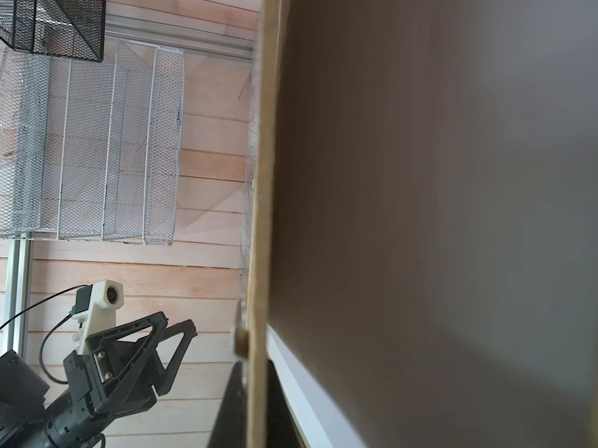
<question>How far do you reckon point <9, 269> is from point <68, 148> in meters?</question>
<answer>0.249 m</answer>
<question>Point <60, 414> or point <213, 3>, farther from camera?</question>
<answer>Point <213, 3></answer>
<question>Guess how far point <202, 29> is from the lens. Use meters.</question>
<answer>0.558 m</answer>
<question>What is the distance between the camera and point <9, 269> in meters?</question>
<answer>0.477 m</answer>
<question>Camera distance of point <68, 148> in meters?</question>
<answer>0.469 m</answer>
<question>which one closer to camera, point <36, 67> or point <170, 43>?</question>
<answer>Point <36, 67></answer>
